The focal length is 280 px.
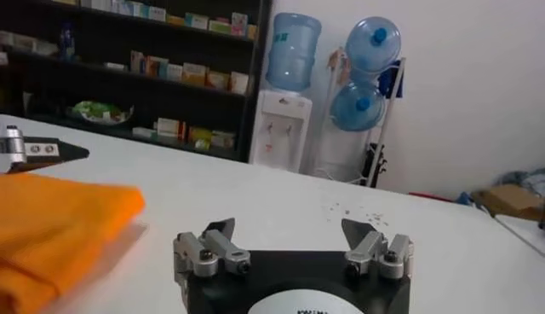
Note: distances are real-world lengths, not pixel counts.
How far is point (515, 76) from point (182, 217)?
7.235 ft

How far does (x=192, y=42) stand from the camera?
181.1 cm

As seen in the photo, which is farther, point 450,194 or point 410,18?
point 450,194

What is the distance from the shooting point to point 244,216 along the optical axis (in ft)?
1.442

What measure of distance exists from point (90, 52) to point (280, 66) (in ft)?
4.432

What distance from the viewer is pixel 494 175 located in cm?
195.1

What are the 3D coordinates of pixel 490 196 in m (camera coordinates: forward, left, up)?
(1.805, -1.405, -0.251)

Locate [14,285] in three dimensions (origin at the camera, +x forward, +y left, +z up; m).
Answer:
(0.233, 0.218, -0.106)

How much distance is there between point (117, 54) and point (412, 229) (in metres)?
2.085

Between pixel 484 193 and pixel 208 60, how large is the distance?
6.811ft

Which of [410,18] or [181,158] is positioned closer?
[181,158]

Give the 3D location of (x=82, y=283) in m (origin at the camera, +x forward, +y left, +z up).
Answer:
(0.269, 0.189, -0.122)

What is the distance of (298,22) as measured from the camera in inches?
57.26

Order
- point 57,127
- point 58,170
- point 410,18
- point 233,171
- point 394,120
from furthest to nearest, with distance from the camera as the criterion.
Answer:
point 394,120 → point 410,18 → point 57,127 → point 233,171 → point 58,170

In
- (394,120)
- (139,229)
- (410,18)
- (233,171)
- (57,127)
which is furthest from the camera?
(394,120)

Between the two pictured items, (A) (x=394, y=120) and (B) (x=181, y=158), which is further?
(A) (x=394, y=120)

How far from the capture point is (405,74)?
1787 mm

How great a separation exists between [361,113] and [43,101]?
2.075 m

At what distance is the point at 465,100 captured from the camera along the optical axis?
1.811 meters

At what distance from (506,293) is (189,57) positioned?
191.6cm

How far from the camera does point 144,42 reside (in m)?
1.837

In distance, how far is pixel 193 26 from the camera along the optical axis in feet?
5.398

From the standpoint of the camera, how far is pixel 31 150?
17.5cm
